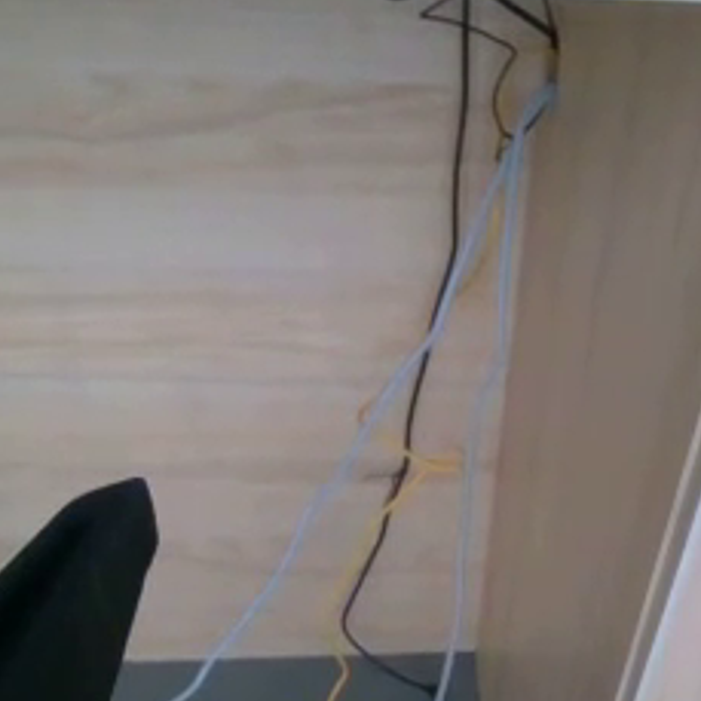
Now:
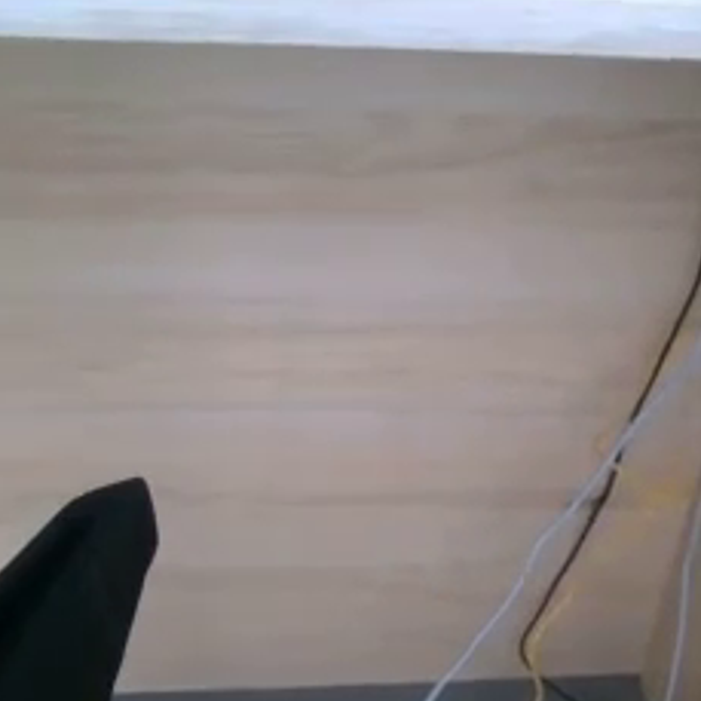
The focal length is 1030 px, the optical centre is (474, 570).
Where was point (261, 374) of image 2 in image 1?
[32, 341]
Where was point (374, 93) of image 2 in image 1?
[94, 55]
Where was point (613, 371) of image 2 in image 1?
[391, 342]
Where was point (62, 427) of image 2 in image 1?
out of view
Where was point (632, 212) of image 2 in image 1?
[379, 178]
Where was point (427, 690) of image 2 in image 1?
[257, 664]
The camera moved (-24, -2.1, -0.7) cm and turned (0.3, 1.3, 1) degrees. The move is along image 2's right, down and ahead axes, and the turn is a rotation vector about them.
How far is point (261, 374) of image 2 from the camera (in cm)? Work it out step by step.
In image 1: (32, 341)
Lens distortion: small
Without the rotation = (32, 341) rotated by (-0.3, -1.3, -1) degrees = (1, 352)
Disparity in x = 1 - 261 = -260 px
Pixels from centre = 1 - 474 = -473 px
Depth = (focal length * move right - pixels from centre * move ahead) / disparity = (1030 * (-24) - (-473) * (-0.7)) / (-260) = (-24720 - 331.1) / (-260) = -25051.1 / (-260) = 96.4 cm
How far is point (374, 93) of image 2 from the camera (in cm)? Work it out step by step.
In image 1: (94, 55)
Lens distortion: too large to triangulate
Estimated depth: about 78.4 cm
